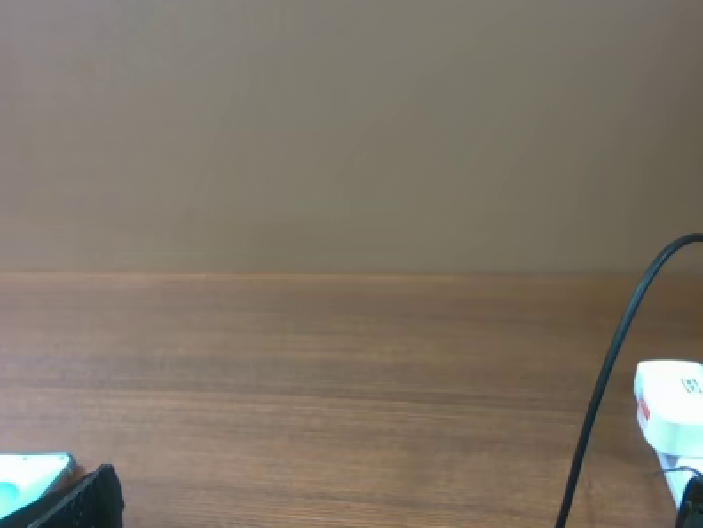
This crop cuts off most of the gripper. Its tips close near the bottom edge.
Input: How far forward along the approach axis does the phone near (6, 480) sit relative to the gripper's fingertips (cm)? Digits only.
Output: 20.3
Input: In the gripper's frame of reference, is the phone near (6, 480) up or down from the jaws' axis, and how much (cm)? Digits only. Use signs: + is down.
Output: 18.5
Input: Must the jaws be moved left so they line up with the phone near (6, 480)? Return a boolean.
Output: true
